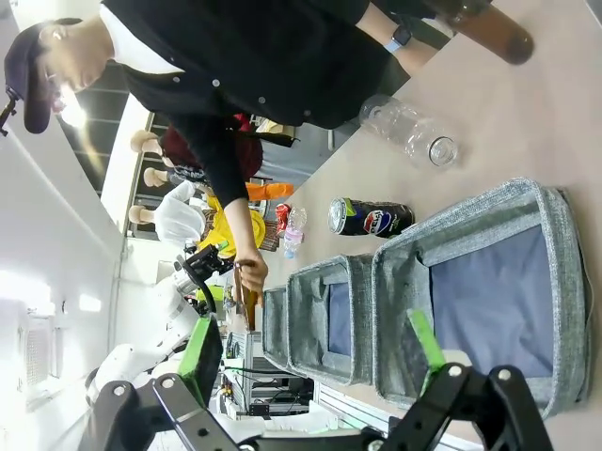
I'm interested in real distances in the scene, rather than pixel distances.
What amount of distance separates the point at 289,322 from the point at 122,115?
21.595 feet

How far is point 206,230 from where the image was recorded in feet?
8.521

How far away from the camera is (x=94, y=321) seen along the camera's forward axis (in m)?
3.923

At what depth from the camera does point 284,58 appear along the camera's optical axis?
59.1 centimetres

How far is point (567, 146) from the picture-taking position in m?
0.274

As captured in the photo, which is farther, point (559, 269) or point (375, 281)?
point (375, 281)

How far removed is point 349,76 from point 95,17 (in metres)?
0.550

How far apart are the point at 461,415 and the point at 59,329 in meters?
3.697

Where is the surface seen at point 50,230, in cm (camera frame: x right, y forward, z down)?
(-229.4, 252.4, -2.1)

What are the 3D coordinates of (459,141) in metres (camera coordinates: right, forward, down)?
(0.227, 0.444, -0.132)

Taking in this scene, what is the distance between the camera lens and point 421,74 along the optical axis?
536mm

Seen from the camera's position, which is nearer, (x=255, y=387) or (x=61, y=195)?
(x=255, y=387)

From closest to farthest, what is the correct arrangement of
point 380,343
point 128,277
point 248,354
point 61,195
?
point 380,343
point 248,354
point 61,195
point 128,277

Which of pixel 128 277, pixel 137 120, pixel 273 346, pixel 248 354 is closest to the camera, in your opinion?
pixel 273 346

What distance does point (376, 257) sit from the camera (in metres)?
0.479

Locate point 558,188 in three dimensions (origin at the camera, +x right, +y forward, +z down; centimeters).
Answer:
(27.0, 28.5, -4.7)

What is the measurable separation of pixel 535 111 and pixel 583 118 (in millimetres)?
70

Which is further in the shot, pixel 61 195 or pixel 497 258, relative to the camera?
pixel 61 195

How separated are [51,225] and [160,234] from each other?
1195 millimetres

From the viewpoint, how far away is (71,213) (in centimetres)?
303.0

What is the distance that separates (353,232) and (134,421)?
0.452 metres

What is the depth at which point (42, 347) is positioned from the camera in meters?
2.256

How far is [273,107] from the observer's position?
710mm
